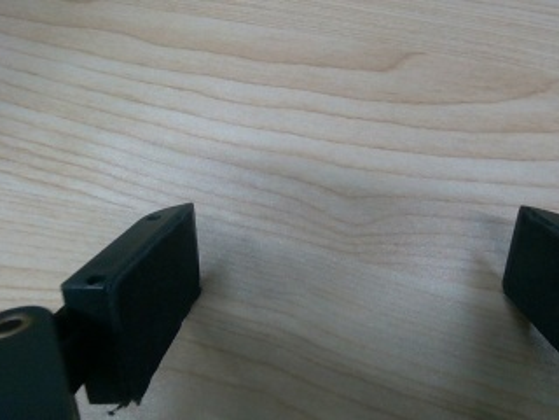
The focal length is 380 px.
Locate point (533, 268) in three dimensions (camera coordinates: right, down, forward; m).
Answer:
(0.055, 0.013, 0.077)

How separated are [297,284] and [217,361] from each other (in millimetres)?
28

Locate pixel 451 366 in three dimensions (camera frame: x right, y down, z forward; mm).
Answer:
(42, 38, 89)

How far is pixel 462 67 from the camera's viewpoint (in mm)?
134

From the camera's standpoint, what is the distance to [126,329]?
6.5 cm

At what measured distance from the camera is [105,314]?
0.202ft

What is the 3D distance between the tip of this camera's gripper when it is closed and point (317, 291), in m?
0.020

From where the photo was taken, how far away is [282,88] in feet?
0.443

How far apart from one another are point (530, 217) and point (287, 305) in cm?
6.1

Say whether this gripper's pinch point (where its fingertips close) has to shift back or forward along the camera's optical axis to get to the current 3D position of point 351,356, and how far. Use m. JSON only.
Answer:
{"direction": "back", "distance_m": 0.019}

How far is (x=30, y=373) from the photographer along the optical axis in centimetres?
5.0

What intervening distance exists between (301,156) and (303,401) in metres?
0.070

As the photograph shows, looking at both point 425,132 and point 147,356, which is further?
point 425,132

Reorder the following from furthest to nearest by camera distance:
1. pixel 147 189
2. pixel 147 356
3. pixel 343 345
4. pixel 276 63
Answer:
pixel 276 63
pixel 147 189
pixel 343 345
pixel 147 356

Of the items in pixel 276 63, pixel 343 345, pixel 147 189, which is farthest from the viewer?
pixel 276 63

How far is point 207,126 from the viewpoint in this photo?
0.130 meters

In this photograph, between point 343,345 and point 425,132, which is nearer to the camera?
point 343,345

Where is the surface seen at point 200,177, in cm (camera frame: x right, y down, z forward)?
(-2.4, -1.0, 12.1)

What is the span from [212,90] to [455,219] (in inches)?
3.64

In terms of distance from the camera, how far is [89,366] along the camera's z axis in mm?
65

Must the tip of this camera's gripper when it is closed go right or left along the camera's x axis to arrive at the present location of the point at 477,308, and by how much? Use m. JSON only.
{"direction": "right", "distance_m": 0.033}

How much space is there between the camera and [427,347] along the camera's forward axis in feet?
0.302

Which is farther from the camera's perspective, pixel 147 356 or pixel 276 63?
pixel 276 63

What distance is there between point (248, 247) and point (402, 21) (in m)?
0.110

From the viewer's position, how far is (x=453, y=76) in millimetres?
132

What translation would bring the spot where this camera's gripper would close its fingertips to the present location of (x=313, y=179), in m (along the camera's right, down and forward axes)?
(-0.008, -0.016, 0.006)

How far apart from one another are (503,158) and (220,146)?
0.091 meters
